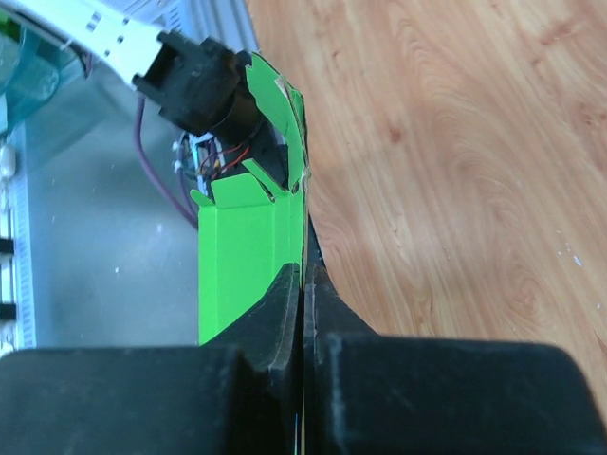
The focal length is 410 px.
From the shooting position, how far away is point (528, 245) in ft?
1.146

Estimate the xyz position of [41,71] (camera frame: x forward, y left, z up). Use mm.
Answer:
(672, 439, 262)

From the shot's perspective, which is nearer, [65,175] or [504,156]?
[504,156]

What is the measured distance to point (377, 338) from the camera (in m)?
0.035

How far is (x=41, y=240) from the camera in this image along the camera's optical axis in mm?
634

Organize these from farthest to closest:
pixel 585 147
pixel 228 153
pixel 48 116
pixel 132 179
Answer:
pixel 48 116
pixel 132 179
pixel 228 153
pixel 585 147

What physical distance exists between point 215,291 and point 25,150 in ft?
2.037

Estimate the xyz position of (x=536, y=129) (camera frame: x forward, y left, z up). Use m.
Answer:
(0.364, -0.210, 0.088)

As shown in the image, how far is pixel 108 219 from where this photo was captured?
0.576 metres

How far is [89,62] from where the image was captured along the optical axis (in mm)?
662

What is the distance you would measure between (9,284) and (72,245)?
6.01 inches

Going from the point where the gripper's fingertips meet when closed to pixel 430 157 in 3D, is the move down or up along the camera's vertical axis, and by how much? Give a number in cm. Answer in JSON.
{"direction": "up", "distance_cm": 8.6}

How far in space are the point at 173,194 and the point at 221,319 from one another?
298mm

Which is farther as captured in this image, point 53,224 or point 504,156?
point 53,224

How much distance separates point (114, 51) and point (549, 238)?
41.8cm

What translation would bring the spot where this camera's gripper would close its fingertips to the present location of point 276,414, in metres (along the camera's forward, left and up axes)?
(-0.093, -0.003, -0.009)

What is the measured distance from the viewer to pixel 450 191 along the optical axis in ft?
1.265

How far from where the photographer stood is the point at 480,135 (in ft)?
1.257

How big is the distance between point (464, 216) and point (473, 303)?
79 mm

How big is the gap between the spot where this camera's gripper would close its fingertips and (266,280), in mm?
98

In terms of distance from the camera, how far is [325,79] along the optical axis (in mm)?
469

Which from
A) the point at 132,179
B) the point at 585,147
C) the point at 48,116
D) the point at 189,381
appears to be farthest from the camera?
the point at 48,116

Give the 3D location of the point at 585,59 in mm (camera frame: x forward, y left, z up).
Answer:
(356, -250, 149)

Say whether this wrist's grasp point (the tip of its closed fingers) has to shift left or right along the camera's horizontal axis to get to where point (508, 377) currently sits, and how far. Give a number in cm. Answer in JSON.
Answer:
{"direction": "right", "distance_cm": 2.3}

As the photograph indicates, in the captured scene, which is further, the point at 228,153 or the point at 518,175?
the point at 228,153

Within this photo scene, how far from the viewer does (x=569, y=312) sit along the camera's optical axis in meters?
0.328

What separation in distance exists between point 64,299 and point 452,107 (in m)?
0.573
